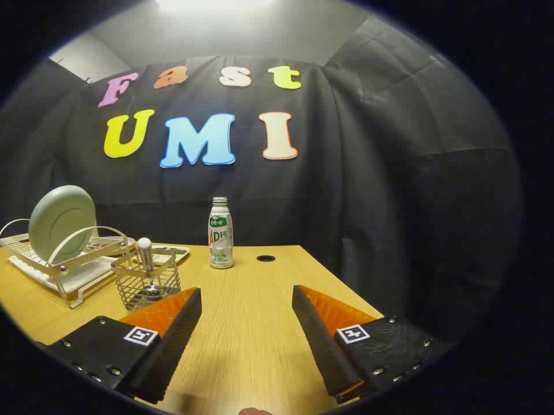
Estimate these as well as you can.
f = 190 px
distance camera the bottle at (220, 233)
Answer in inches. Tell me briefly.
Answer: Along the camera's viewing axis, the bottle at (220, 233) is 16.4 in out.
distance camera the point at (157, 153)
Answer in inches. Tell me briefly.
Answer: Along the camera's viewing axis, the point at (157, 153) is 27.9 in out.
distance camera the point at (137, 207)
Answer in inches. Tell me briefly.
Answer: Along the camera's viewing axis, the point at (137, 207) is 26.9 in out.
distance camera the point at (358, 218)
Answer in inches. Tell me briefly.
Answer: Along the camera's viewing axis, the point at (358, 218) is 28.8 in out.
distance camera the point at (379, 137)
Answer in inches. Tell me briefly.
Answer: Along the camera's viewing axis, the point at (379, 137) is 25.3 in out.
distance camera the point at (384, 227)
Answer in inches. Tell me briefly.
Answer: Along the camera's viewing axis, the point at (384, 227) is 24.7 in out.
